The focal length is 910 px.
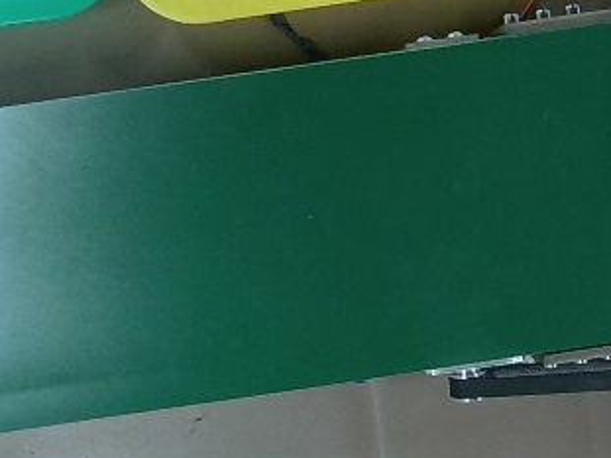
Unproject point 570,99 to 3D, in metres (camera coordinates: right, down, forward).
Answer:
(0.122, -0.060, 0.413)

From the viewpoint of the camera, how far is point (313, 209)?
42.0cm

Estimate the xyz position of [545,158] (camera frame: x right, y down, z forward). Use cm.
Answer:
(11.1, -3.3, 41.6)

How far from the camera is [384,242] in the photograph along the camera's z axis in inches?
16.57

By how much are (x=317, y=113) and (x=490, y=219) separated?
0.09 m

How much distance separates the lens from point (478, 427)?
1.652 ft

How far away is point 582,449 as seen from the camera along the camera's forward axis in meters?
0.50

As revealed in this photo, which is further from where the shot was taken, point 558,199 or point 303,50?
point 303,50

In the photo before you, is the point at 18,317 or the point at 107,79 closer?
the point at 18,317

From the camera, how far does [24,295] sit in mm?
425

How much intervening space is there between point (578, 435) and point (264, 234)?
0.22m

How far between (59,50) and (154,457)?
0.739ft

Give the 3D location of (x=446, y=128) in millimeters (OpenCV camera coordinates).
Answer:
(65, -46, 415)

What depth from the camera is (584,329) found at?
0.42 m

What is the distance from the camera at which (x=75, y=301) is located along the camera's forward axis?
425 mm

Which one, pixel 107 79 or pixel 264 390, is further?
pixel 107 79

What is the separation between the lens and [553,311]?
422 millimetres

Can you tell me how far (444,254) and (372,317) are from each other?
0.04 metres

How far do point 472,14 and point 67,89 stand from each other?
0.711ft

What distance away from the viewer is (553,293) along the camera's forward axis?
1.384ft

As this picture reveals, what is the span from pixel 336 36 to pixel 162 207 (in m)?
0.14
